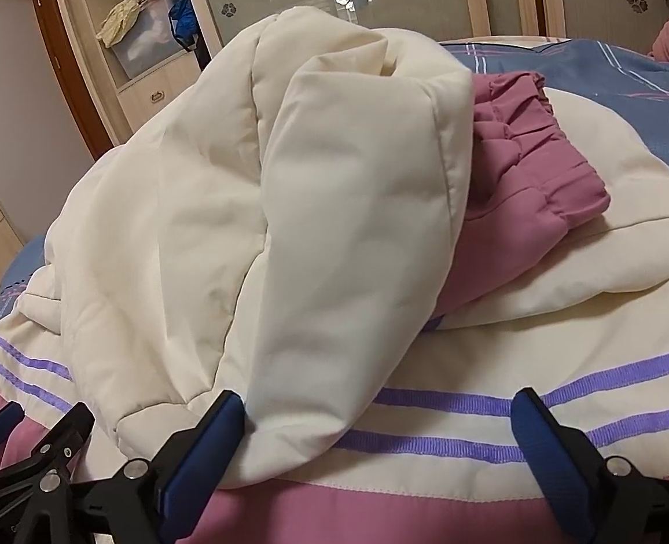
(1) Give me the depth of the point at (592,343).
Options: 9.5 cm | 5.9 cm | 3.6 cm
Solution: 9.5 cm
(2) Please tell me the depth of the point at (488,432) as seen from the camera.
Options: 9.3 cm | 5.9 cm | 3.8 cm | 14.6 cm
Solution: 9.3 cm
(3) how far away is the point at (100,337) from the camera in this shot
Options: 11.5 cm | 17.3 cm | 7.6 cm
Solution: 11.5 cm
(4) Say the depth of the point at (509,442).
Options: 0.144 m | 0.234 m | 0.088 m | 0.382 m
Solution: 0.088 m
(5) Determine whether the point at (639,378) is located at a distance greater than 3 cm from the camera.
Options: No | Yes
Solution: Yes
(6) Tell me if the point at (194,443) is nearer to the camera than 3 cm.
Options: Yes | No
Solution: No
